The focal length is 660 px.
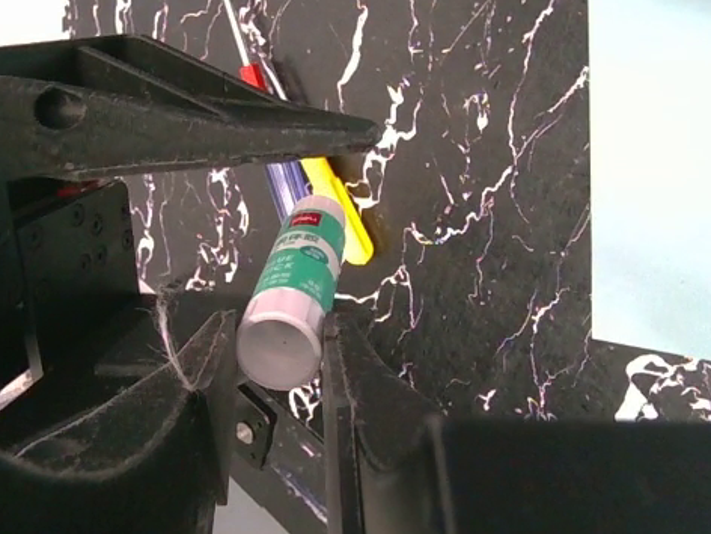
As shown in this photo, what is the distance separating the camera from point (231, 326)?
13.6 centimetres

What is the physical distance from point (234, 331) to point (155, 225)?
47.4 cm

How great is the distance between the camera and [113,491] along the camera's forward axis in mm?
54

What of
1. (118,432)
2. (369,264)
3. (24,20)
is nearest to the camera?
(118,432)

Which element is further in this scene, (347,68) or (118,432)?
(347,68)

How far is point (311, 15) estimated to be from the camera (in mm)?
400

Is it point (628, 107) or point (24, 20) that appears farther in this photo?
point (24, 20)

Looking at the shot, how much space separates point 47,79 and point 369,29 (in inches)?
10.17

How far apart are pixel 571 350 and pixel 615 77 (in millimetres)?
141

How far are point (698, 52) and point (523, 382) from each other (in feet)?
0.632

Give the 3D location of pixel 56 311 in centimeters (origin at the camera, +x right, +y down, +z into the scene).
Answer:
(-8.0, 1.2, 16.9)

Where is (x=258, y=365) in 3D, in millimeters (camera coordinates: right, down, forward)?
(-22, 22, 145)

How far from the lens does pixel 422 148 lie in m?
0.377

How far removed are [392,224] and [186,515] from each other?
0.329m

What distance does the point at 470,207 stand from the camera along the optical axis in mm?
368

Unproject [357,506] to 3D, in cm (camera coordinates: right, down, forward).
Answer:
(0.0, 2.6, 7.3)

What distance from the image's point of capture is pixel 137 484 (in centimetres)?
6.2

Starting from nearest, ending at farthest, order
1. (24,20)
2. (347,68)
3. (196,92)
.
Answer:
(196,92)
(347,68)
(24,20)

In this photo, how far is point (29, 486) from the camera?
42mm

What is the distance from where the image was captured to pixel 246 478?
60.7 centimetres

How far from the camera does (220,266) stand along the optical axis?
0.537 metres

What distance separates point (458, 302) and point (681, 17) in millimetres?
187

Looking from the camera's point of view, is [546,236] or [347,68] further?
[347,68]
